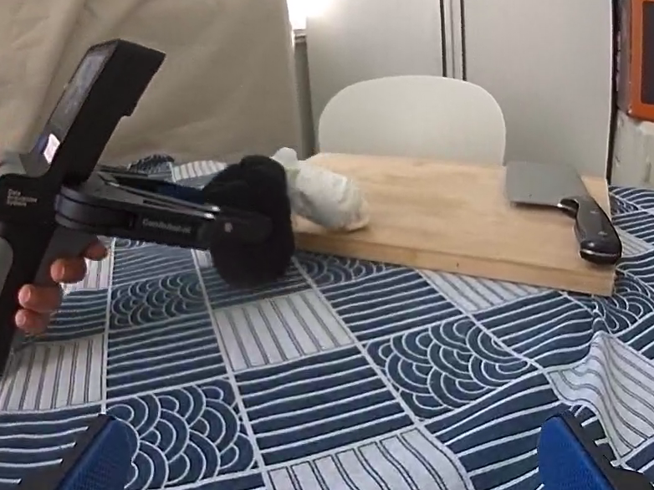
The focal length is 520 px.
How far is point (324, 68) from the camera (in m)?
1.57
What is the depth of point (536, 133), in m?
1.40
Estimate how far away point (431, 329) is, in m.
0.30
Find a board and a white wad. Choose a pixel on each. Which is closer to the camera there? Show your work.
Board: pixel (456, 222), depth ≈ 40.6 cm
White wad: pixel (330, 196), depth ≈ 36.8 cm
Comparison: 36.8 < 40.6
Answer: white wad
